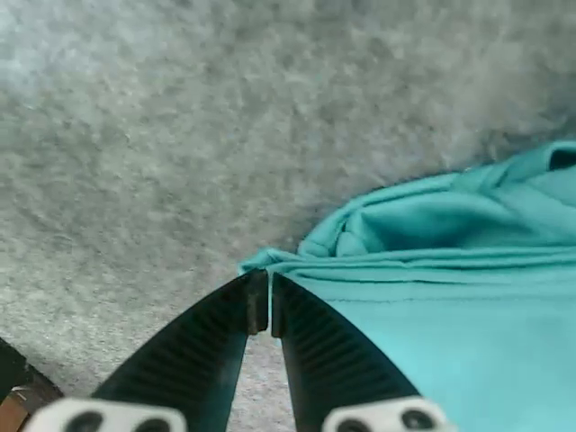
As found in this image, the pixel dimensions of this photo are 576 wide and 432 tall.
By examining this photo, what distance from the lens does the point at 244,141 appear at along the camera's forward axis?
12.1cm

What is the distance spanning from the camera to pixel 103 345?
0.198 metres

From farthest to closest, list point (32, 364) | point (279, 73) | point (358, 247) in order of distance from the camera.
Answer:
point (32, 364) → point (358, 247) → point (279, 73)

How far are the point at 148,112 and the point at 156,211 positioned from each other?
37mm

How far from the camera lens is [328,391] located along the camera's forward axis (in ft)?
0.279

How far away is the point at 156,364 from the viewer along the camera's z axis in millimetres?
88

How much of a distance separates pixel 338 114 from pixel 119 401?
86 millimetres

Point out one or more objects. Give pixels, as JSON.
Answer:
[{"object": "teal shirt", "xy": [432, 305]}]

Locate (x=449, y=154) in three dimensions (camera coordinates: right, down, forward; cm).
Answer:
(4.4, -1.8, 11.6)

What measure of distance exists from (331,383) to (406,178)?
6.4cm

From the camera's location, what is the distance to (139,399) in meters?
0.078

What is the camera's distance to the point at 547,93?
0.103 m

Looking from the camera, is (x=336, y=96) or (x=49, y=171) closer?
(x=336, y=96)

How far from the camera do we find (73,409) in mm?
71

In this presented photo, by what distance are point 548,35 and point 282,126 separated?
0.226 ft

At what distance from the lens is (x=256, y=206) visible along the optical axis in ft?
0.445

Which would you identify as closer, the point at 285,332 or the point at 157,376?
the point at 157,376

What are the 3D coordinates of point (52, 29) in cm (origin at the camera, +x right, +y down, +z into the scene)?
(-6.4, -4.9, 10.7)
